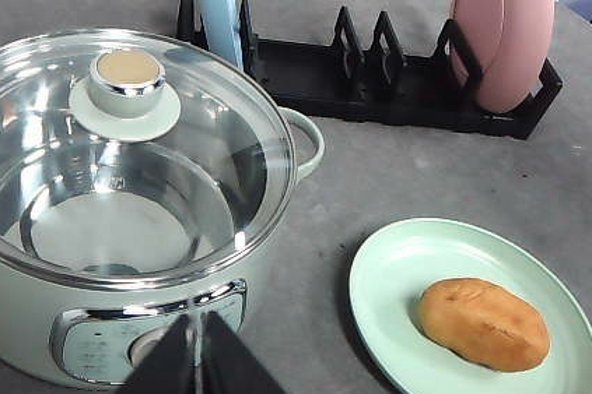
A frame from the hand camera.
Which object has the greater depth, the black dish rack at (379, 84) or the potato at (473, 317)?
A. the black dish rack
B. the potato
A.
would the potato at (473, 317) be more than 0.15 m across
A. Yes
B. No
B.
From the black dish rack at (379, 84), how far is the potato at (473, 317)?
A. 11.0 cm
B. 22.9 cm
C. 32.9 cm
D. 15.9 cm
C.
